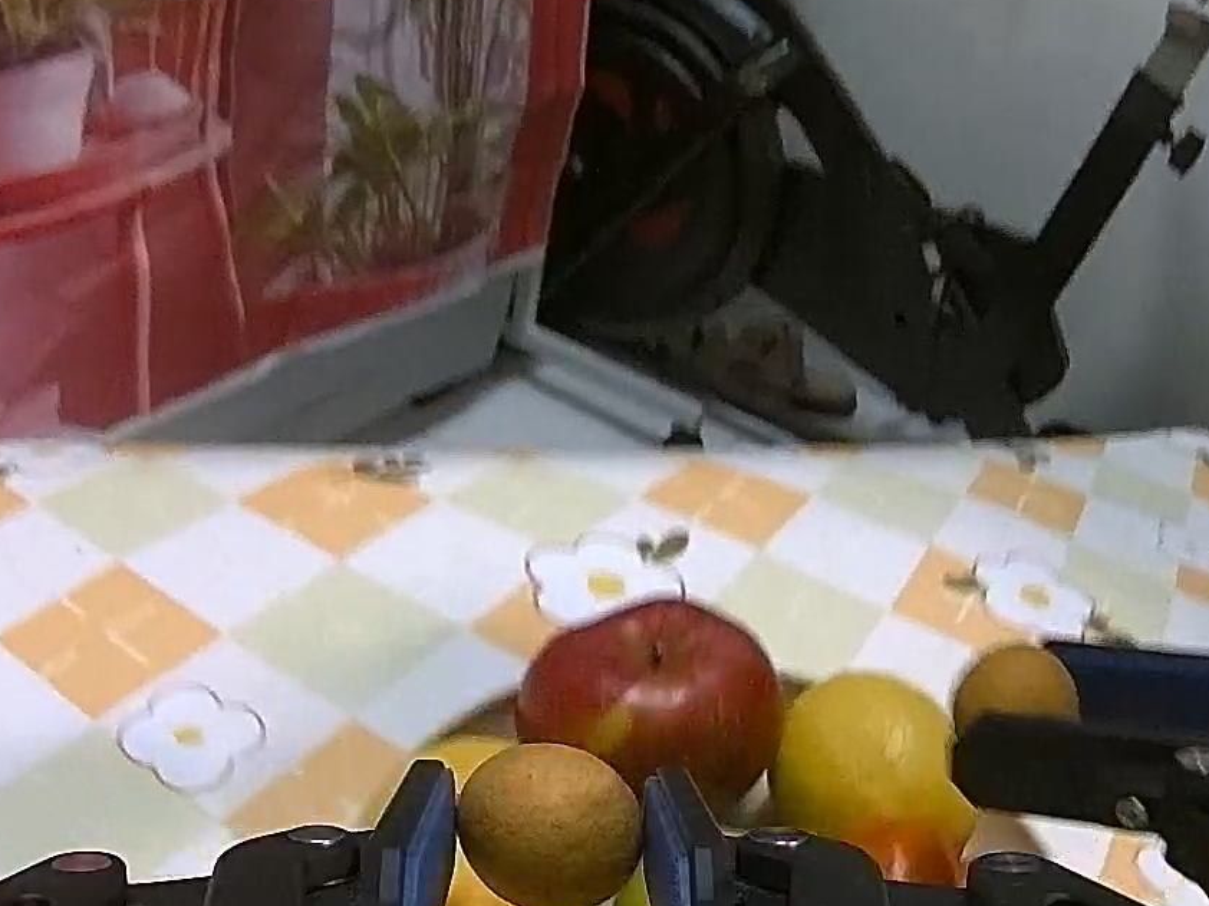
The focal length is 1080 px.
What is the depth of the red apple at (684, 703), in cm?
28.0
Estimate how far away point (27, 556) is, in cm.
35.4
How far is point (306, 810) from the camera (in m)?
0.29
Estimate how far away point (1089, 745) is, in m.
0.17
